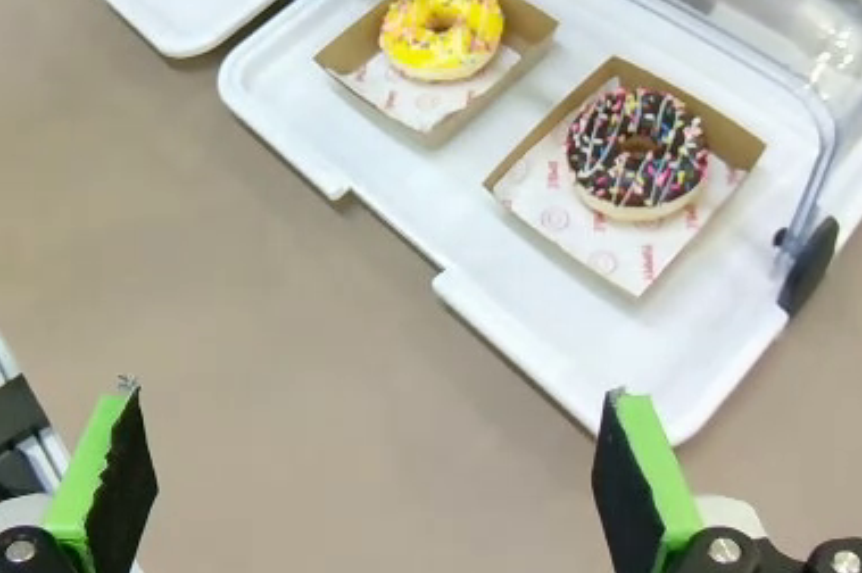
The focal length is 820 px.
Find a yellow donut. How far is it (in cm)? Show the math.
Pixel: (444, 28)
Edge pixels: (380, 30), (501, 30)
Span in the image = 501 - 380 = 121 px
Actual span ≈ 9.2 cm
Depth = focal length * actual span / span in the image = 820 * 9.2 / 121 = 62.3 cm
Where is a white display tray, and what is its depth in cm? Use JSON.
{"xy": [681, 346], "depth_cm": 44.7}
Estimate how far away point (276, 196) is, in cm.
60.6
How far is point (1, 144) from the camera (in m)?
0.73
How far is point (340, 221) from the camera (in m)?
0.58
